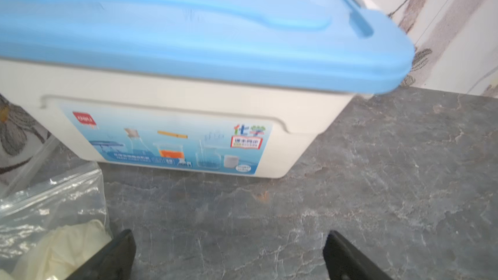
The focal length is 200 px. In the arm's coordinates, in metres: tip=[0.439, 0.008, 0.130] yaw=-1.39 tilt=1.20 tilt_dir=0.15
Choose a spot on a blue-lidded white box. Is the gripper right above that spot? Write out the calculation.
Blue-lidded white box: at (173, 99)
Spot straight below the gripper: (215, 278)
Error right in the image ≈ -0.039 m
Error up in the image ≈ 0.083 m
Image right, in the arm's axes = (cos(yaw), sin(yaw)) = (cos(-1.39), sin(-1.39)) = (0.180, -0.984)
Image up, in the arm's axes = (-sin(yaw), cos(yaw)) = (0.984, 0.180)
Move = error right · image right + error up · image up = -0.039 · (0.180, -0.984) + 0.083 · (0.984, 0.180) = (0.075, 0.053) m
Goal = tip + move = (0.439, 0.008) + (0.075, 0.053) = (0.514, 0.061) m
Distance to move = √(0.075² + 0.053²) = 0.092 m
Lined up (within 0.02 m)? 0.092 ≥ 0.02, so no
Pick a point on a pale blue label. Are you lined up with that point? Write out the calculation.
Pale blue label: at (167, 142)
Spot straight below the gripper: (215, 278)
Error right in the image ≈ -0.054 m
Error up in the image ≈ 0.094 m
Image right, in the arm's axes = (cos(yaw), sin(yaw)) = (cos(-1.39), sin(-1.39)) = (0.180, -0.984)
Image up, in the arm's axes = (-sin(yaw), cos(yaw)) = (0.984, 0.180)
Move = error right · image right + error up · image up = -0.054 · (0.180, -0.984) + 0.094 · (0.984, 0.180) = (0.083, 0.070) m
Goal = tip + move = (0.439, 0.008) + (0.083, 0.070) = (0.522, 0.078) m
Distance to move = √(0.083² + 0.070²) = 0.109 m
Lined up (within 0.02 m)? 0.109 ≥ 0.02, so no
